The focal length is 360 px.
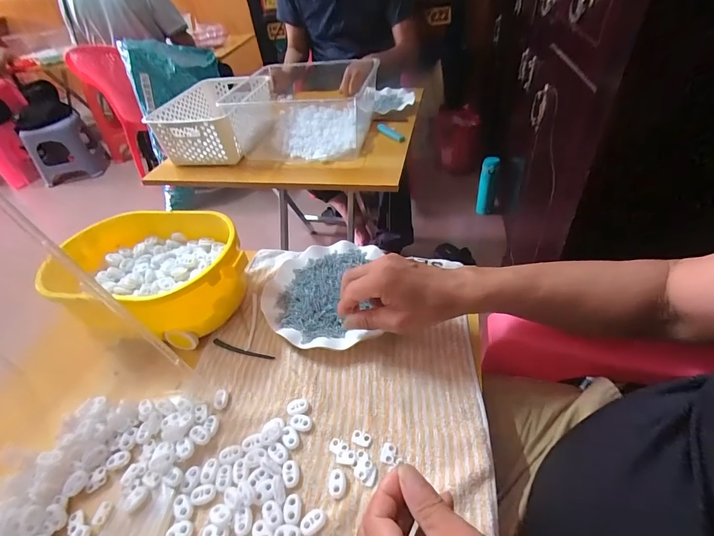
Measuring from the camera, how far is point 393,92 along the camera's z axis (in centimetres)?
104.8

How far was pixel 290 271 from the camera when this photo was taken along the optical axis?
1.674 feet

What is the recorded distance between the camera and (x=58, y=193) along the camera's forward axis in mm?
2176

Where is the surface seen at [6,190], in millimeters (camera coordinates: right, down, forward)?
(-2000, -443, 2046)

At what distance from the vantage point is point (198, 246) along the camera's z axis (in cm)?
50.4

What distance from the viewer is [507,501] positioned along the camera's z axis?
0.35 meters

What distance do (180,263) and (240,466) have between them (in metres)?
0.27

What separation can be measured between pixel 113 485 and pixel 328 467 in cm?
20.7

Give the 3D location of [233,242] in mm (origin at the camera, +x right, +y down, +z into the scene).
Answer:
(-153, -31, 443)

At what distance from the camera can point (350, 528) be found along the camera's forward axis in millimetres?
298

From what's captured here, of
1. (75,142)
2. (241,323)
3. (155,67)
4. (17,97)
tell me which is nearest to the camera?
(241,323)

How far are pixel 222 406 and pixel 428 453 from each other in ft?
0.72

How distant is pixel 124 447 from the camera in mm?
360

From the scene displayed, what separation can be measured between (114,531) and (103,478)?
5.1cm

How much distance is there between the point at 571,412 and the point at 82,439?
19.47 inches

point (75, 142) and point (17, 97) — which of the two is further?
point (75, 142)

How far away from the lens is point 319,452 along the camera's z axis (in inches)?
13.59

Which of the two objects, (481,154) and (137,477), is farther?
(481,154)

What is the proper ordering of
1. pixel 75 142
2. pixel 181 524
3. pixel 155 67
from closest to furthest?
pixel 181 524 < pixel 155 67 < pixel 75 142

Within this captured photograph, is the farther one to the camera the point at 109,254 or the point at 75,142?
the point at 75,142

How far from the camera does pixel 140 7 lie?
1.43 meters

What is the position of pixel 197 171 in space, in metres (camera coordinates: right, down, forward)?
(-0.369, -0.223, 0.828)

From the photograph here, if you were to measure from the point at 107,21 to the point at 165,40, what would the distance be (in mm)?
202
